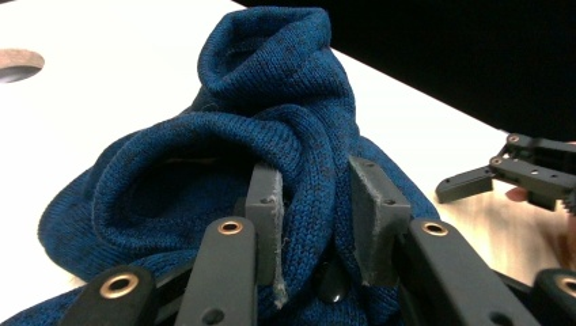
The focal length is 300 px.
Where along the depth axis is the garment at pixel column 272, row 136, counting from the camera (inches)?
Roughly 3.8 in.
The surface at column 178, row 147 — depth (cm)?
The depth is 9.9 cm.
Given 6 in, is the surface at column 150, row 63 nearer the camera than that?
No
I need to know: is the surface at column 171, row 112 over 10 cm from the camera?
Yes
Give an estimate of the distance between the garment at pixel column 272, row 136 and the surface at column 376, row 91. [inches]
Close to 10.2 in.
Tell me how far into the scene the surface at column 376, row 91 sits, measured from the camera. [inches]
About 12.8 in from the camera.
